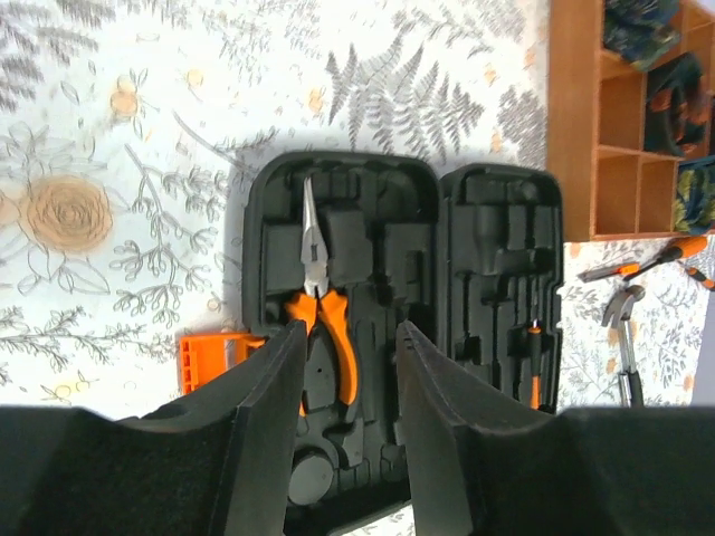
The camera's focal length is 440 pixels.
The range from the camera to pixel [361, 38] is 31cm.
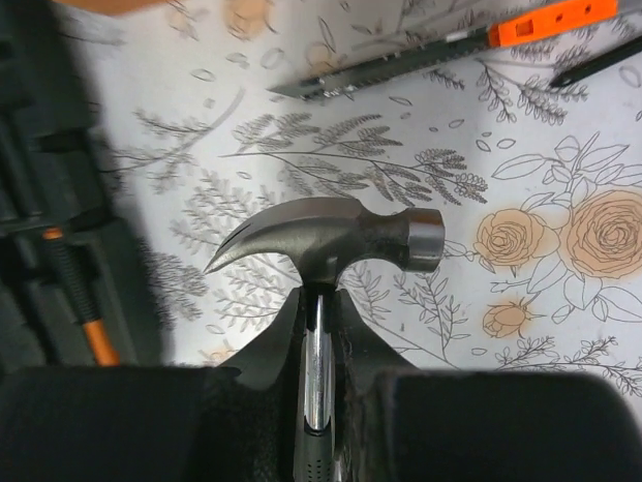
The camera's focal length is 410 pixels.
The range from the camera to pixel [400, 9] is 15cm.
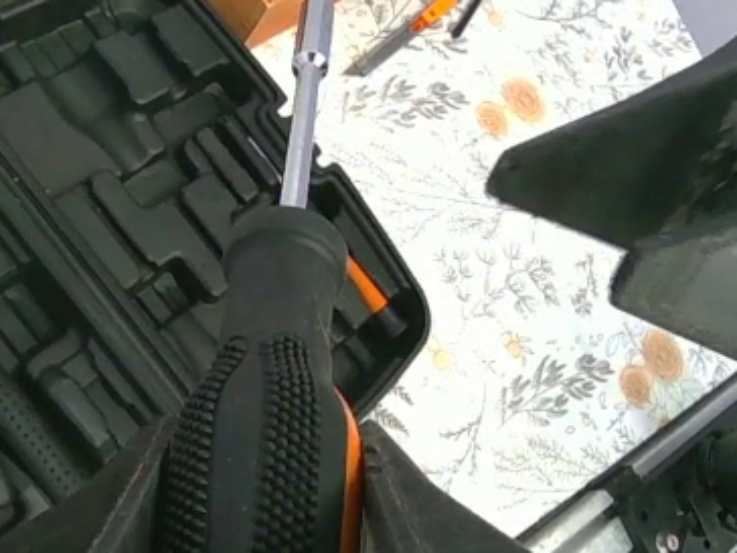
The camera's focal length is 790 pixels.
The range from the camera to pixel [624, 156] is 22cm.
